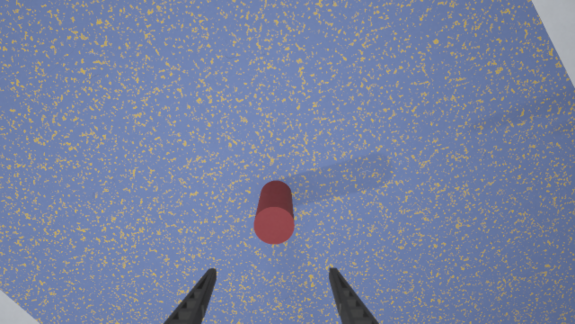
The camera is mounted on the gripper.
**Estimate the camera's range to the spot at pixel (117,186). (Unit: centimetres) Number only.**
32

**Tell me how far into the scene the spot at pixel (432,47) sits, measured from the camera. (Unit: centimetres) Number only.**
29

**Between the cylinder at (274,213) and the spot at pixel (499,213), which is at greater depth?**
spot at pixel (499,213)

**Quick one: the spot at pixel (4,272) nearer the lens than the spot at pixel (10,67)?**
no

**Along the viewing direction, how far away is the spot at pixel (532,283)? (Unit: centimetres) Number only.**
36

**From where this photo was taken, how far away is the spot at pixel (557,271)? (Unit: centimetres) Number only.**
36

